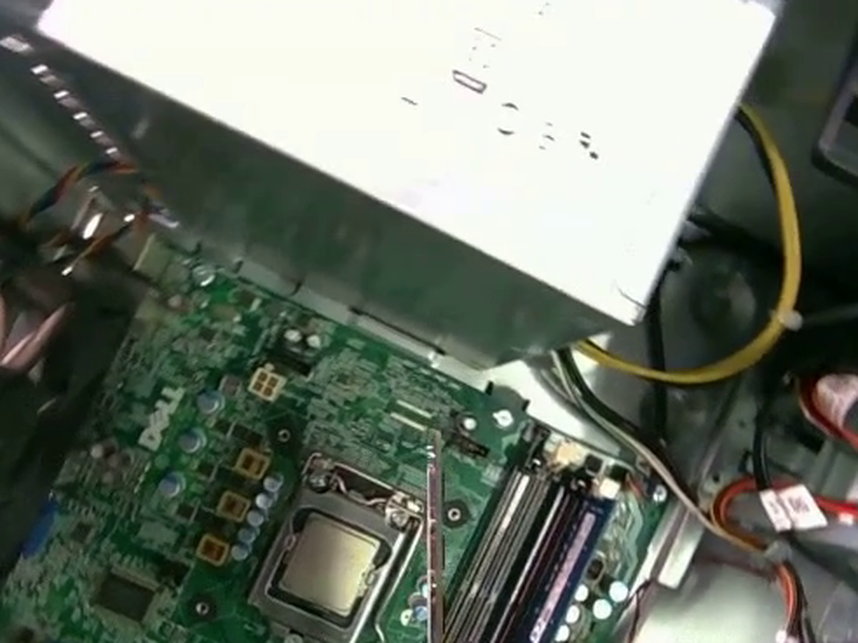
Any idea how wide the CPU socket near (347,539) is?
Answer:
About 5.0 centimeters across.
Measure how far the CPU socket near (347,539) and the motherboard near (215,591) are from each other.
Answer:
It comes to 5.7 centimeters.
